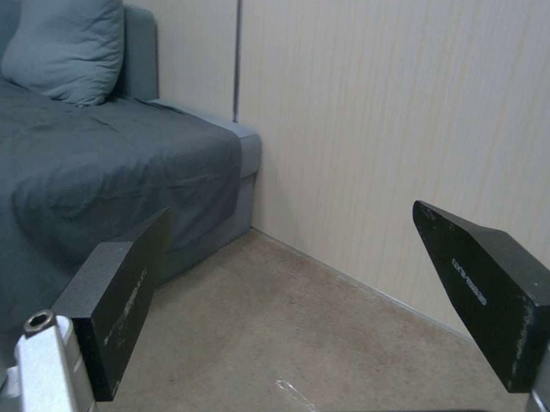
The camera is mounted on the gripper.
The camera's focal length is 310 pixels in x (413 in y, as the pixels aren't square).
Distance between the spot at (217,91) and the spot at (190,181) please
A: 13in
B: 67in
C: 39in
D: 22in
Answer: A: 13in
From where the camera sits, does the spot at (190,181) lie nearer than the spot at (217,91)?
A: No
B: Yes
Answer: B: Yes
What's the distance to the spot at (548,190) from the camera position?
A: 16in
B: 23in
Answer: B: 23in
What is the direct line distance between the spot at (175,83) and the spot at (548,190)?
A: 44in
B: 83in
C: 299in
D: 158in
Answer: A: 44in
